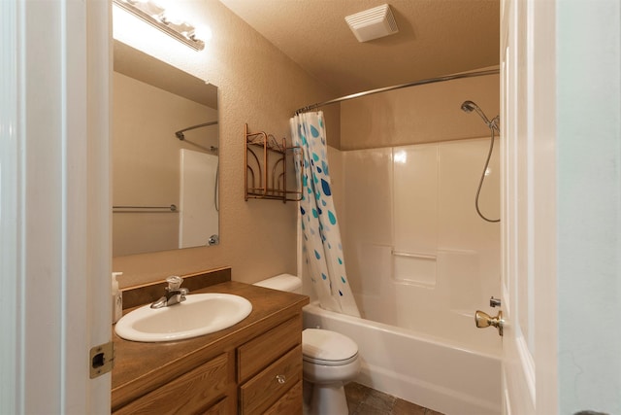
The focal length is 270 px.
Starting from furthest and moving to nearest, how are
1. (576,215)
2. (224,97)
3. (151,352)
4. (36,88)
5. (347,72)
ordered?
(347,72) > (224,97) > (151,352) > (36,88) > (576,215)

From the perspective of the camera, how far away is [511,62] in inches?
23.2

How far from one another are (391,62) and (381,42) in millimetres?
308

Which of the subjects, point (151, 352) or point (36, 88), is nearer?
point (36, 88)

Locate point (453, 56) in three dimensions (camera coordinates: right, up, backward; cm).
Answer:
(113, 118, -215)

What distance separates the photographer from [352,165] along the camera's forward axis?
9.42 ft

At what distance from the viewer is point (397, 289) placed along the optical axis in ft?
8.46

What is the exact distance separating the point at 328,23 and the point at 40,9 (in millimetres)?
1725

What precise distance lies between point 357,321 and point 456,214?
4.17 ft

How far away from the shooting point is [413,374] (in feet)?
5.43

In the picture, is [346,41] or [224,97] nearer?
[224,97]

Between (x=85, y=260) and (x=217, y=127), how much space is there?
1260 mm

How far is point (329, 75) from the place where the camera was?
2.46 m

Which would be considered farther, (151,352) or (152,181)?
(152,181)

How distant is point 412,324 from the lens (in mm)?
2465

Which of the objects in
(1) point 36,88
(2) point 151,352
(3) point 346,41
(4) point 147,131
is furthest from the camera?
(3) point 346,41

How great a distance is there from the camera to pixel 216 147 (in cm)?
154

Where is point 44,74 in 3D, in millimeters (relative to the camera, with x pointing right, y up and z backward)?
(-373, 186, -382)

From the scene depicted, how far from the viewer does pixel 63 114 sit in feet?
1.29

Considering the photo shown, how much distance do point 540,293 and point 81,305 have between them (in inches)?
24.8

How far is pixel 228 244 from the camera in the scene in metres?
1.62

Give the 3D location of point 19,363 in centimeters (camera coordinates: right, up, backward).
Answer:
(-39, -21, -36)

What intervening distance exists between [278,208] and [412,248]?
1.34 meters
